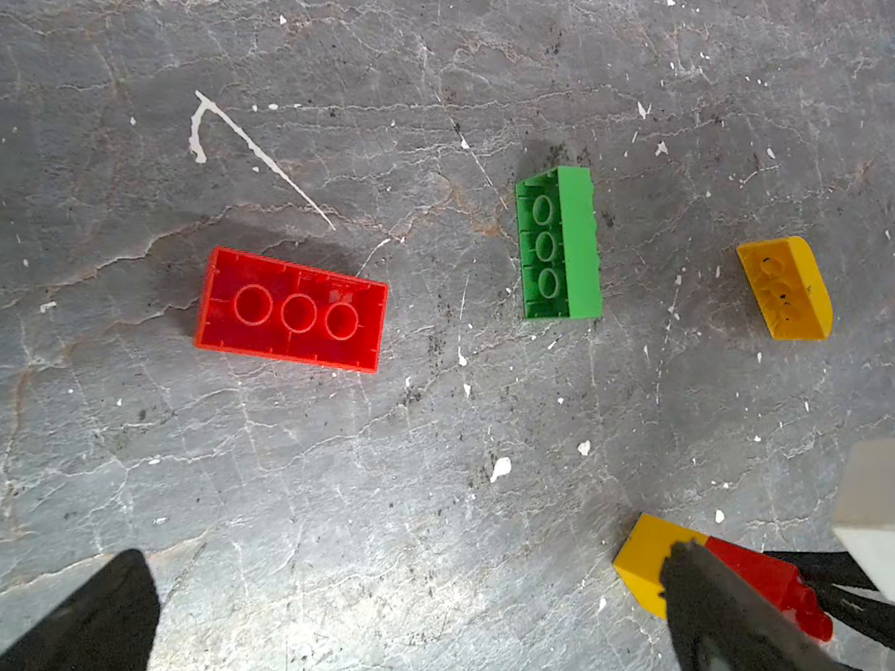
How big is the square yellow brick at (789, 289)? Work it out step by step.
True size: about 6.4 cm
Edge pixels: (771, 240), (808, 339)
Size in the image = sqrt((808 - 771)^2 + (339 - 240)^2) = 106 px
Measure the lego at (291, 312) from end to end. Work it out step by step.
True size: about 6.4 cm
Edge pixels: (202, 296), (382, 329)
Size in the image = sqrt((382 - 202)^2 + (329 - 296)^2) = 183 px
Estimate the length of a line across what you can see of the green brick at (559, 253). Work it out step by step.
True size: about 6.3 cm
Edge pixels: (553, 169), (564, 317)
Size in the image = sqrt((564 - 553)^2 + (317 - 169)^2) = 148 px
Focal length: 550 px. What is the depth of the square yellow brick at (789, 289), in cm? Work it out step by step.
Depth = focal length * true size / size in the image = 550 * 6.4 / 106 = 33.2 cm
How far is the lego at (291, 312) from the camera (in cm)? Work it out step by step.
Depth = focal length * true size / size in the image = 550 * 6.4 / 183 = 19.2 cm
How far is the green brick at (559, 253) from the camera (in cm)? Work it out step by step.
Depth = focal length * true size / size in the image = 550 * 6.3 / 148 = 23.4 cm
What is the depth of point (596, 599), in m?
0.27
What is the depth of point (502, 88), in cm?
26.8
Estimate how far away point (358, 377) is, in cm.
22.2
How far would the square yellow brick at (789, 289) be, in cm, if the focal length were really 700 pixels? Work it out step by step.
Depth = focal length * true size / size in the image = 700 * 6.4 / 106 = 42.3 cm
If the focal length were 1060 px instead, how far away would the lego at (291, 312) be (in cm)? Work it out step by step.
Depth = focal length * true size / size in the image = 1060 * 6.4 / 183 = 37.1 cm
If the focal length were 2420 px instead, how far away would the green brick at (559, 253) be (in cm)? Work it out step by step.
Depth = focal length * true size / size in the image = 2420 * 6.3 / 148 = 103.0 cm
